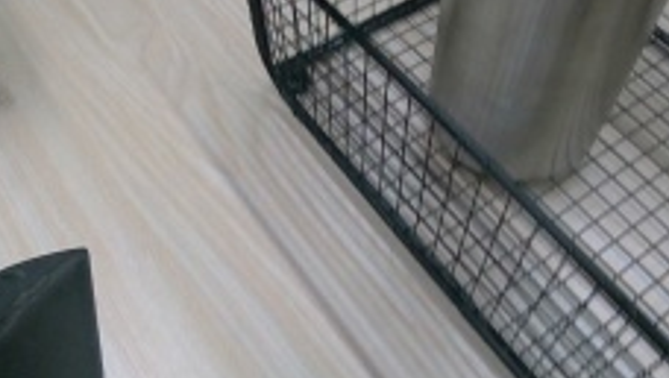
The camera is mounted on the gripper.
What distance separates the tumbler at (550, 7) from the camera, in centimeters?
22.5 centimeters.
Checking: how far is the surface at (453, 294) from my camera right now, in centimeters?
28.6 centimeters.
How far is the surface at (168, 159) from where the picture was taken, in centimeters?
33.9 centimeters.
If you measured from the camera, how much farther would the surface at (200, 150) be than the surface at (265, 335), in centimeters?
5.9 centimeters.
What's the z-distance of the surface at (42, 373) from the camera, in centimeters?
7.1 centimeters.
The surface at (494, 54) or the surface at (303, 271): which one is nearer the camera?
The surface at (494, 54).
